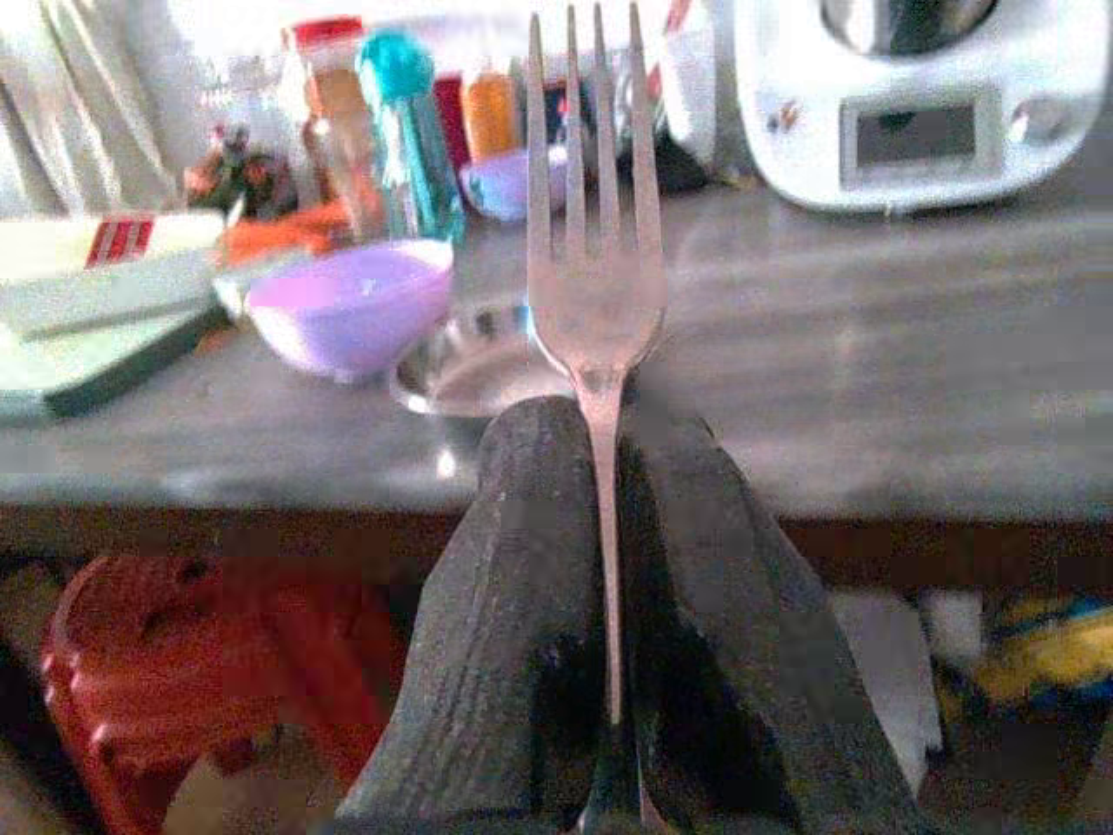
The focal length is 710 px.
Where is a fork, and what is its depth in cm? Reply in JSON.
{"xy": [597, 296], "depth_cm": 11.3}
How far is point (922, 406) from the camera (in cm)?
33.5
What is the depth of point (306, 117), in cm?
89.5
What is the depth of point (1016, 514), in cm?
27.6
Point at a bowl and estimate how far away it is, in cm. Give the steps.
Pixel: (341, 313)
Edges: (264, 338), (449, 290)
Apparent span = sqrt((449 - 264)^2 + (338 - 290)^2) = 191 px
True span ≈ 11.8 cm
Distance = focal length * true span / apparent span = 710 * 11.8 / 191 = 43.9 cm
